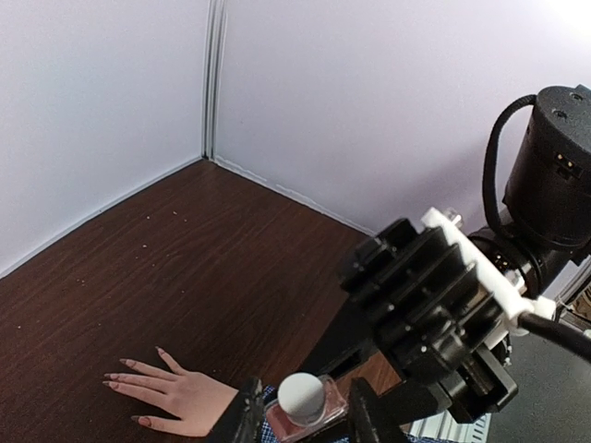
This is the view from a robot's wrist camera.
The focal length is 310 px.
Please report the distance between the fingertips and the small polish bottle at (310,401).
4 mm

